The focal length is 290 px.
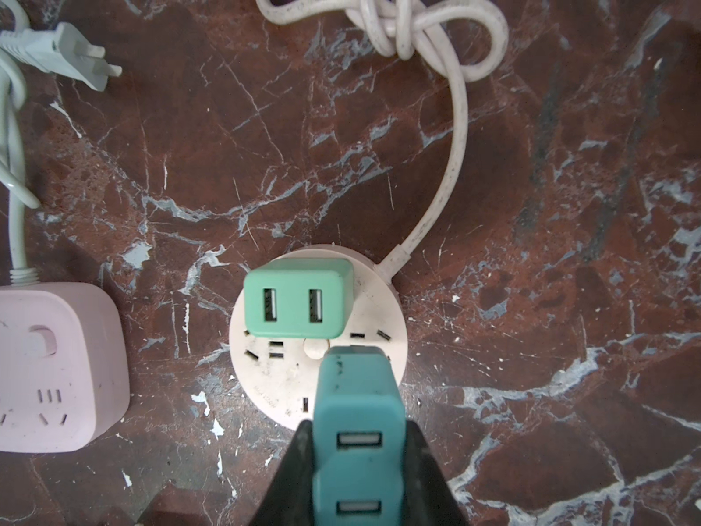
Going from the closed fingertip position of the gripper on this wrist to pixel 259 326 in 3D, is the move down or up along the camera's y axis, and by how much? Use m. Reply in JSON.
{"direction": "up", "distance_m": 0.027}

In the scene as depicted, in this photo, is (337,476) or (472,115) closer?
(337,476)

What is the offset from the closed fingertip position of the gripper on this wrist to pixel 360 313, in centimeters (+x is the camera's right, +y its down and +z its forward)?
(0.5, -2.6, 6.7)

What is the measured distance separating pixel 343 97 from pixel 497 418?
21.2cm

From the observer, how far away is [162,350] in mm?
206

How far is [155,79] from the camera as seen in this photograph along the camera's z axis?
7.29 inches

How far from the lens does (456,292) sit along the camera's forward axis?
0.18m

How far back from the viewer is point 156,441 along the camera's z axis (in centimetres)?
21.5

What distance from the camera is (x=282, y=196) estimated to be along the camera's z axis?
7.33 inches

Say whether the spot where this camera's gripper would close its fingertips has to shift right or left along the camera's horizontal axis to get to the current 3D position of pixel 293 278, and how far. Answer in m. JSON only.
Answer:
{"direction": "left", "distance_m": 0.022}

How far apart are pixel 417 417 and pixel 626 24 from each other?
0.24 meters

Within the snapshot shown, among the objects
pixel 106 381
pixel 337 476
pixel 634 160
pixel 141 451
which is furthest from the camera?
pixel 141 451

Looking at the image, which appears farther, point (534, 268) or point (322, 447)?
point (534, 268)

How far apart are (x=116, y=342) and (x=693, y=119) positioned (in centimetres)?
36.6

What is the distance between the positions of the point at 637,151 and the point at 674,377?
0.13m

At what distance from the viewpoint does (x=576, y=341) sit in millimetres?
179

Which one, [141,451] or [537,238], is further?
[141,451]

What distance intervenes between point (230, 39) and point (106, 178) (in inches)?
4.53

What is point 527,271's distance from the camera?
0.18 metres

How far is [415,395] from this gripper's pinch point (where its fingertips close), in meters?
0.11

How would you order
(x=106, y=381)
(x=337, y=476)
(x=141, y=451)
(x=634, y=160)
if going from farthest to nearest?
(x=141, y=451), (x=106, y=381), (x=634, y=160), (x=337, y=476)

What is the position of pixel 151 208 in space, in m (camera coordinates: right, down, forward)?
(-0.129, -0.033, 0.195)

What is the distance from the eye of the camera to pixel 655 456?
0.599ft

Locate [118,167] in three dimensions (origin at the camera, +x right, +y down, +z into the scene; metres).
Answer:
(-0.150, -0.058, 0.194)

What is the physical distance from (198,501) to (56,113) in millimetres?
266

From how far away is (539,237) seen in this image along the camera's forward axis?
0.17 meters

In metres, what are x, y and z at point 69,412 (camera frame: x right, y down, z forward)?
(-0.172, 0.086, 0.182)
